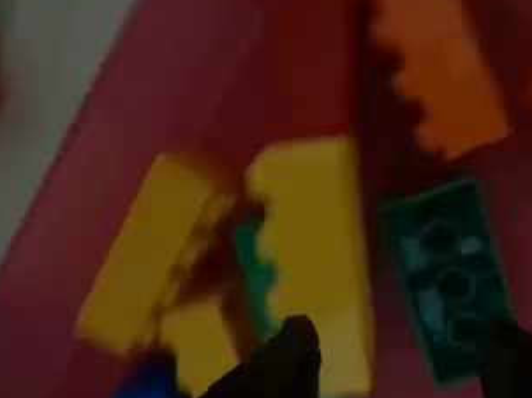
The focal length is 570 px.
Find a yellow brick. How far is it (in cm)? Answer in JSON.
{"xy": [303, 182], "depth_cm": 14.0}
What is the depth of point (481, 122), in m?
0.157
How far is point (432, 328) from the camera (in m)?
0.181
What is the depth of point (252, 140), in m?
0.195
